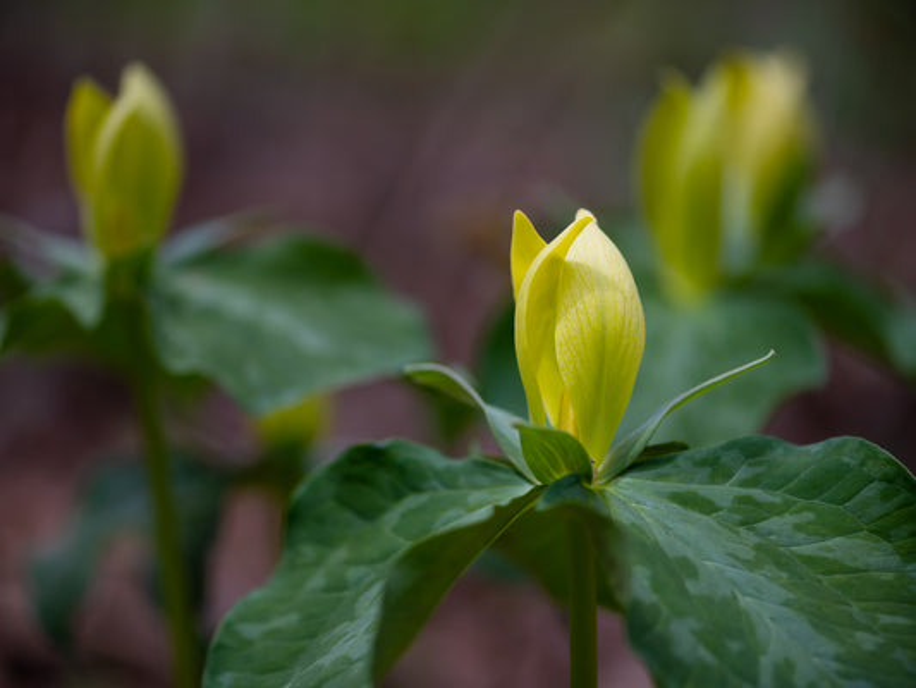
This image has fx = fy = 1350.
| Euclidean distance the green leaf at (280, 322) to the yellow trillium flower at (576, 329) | 4.0 inches |
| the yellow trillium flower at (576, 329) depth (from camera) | 8.7 inches |
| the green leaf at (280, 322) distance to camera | 12.0 inches |
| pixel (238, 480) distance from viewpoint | 13.8 inches |
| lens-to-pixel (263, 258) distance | 12.9 inches |
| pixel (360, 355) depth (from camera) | 11.7 inches |
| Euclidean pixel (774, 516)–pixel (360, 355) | 4.4 inches |
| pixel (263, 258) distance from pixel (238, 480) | 2.4 inches |
